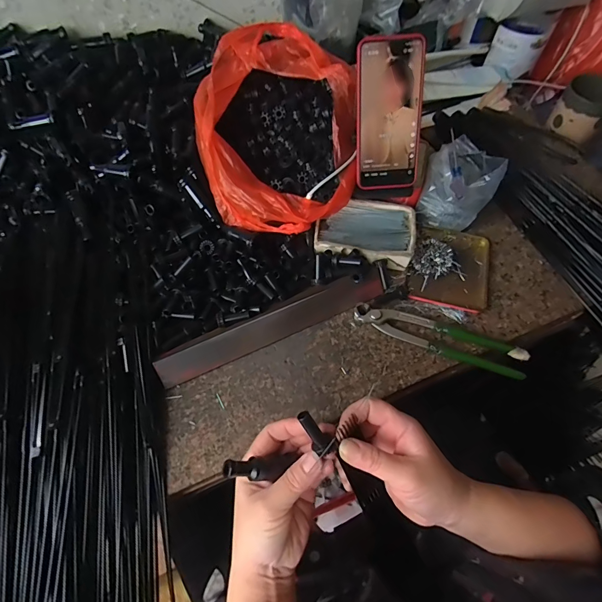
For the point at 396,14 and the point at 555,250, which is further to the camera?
the point at 396,14

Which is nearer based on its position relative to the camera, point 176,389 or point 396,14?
point 176,389

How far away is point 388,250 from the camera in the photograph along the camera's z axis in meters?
0.47

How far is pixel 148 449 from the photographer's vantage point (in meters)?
0.37

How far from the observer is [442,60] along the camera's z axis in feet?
2.20

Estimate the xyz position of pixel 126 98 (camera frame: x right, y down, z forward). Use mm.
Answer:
(-263, -305, 543)

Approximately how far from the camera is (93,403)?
373 mm

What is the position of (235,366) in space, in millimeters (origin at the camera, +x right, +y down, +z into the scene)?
(-77, 77, 424)

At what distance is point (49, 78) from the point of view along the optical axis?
0.52 m

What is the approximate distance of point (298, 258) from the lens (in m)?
0.46

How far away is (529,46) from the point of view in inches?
25.27

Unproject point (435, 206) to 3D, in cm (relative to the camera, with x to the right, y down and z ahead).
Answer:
(18.5, -12.9, 49.6)

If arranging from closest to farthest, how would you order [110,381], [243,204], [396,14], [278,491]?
[278,491] → [110,381] → [243,204] → [396,14]

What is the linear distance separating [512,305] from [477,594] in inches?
12.29

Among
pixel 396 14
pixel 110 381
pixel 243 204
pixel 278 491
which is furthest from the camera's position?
pixel 396 14

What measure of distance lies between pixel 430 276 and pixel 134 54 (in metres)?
0.56

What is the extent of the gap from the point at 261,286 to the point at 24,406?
0.27m

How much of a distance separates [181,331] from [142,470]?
5.92 inches

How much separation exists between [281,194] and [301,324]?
165 millimetres

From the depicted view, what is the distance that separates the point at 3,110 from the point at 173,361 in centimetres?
43.5

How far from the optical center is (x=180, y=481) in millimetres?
366

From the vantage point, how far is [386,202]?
0.49 meters

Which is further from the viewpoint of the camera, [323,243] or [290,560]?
[323,243]
